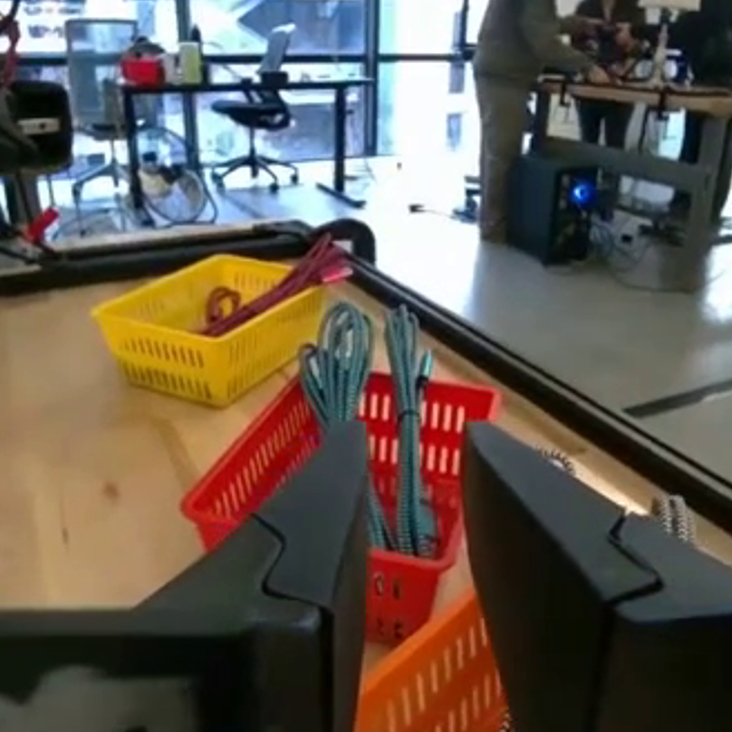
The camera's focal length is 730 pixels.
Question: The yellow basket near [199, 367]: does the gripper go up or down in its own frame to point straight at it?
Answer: down

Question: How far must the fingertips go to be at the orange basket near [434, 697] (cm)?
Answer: 15

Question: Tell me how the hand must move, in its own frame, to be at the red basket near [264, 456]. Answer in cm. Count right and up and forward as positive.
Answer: [-6, -12, 21]

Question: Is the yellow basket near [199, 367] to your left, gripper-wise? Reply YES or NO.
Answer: YES.

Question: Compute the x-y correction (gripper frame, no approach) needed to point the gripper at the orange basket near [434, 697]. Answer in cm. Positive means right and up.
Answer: [1, -13]

